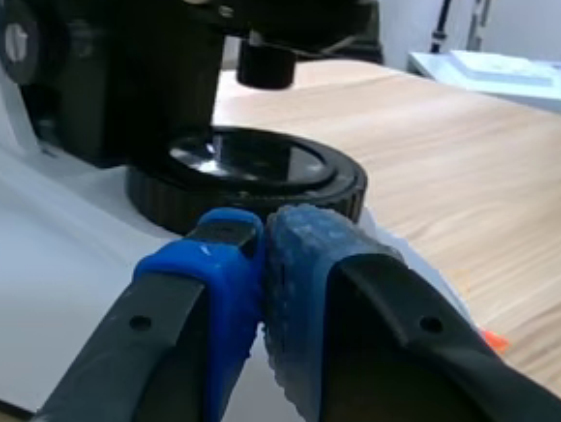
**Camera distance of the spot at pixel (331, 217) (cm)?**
Around 12.2 cm

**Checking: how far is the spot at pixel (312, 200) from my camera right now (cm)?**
Around 18.7 cm

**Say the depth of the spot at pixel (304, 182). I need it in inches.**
Around 7.6 in

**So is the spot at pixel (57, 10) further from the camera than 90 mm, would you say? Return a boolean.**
True

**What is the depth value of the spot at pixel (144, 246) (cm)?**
Around 18.3 cm

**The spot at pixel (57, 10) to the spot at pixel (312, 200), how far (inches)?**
Around 3.5 in

